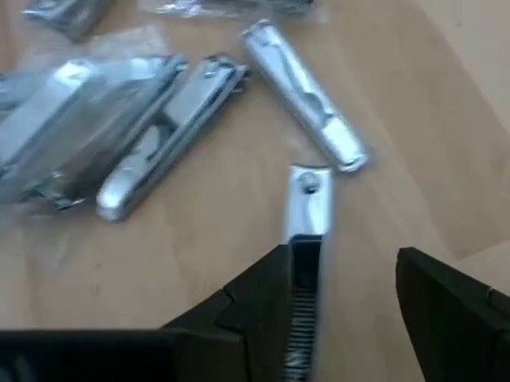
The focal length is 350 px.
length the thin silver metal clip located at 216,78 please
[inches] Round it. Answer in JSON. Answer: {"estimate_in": 3}
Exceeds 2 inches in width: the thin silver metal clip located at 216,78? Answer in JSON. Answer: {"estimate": false}
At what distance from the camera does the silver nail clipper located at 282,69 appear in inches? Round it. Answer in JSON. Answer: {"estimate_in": 6}
